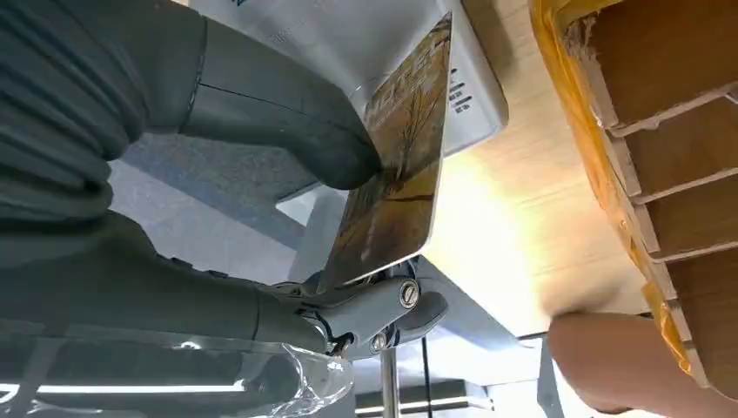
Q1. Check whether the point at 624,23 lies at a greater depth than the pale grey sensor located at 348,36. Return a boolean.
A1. False

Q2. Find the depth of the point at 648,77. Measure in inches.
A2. 4.2 inches

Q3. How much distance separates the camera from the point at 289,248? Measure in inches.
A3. 75.0 inches

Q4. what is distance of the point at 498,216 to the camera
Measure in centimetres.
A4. 29.0 centimetres

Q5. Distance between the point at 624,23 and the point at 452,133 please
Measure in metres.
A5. 0.076 metres

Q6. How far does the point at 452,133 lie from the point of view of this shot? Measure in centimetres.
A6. 17.8 centimetres

